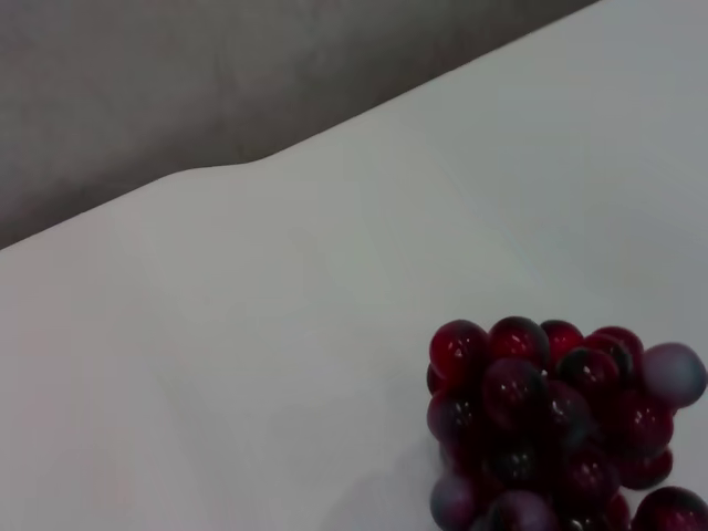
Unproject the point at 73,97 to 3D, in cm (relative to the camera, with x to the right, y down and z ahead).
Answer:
(-14.0, -8.7, 34.8)

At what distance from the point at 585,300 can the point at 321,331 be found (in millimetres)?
109

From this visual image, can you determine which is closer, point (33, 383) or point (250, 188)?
point (33, 383)

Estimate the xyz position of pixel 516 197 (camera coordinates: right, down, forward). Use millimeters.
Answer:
(80, -34, 320)

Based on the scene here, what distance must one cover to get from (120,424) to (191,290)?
2.79 inches

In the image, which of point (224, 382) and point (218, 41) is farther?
point (218, 41)

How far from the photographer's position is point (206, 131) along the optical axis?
39.1 cm

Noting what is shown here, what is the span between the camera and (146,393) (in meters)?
0.28

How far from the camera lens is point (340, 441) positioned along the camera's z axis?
249 mm

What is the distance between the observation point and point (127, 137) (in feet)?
1.23

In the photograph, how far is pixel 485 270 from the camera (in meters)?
0.29

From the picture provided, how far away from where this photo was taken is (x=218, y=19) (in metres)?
0.35

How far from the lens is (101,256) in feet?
1.12

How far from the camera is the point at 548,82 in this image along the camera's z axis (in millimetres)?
376

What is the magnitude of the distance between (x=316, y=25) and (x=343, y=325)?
0.600 feet

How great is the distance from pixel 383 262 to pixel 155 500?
5.36 inches

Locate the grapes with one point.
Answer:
(554,427)

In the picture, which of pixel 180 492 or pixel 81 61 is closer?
pixel 180 492
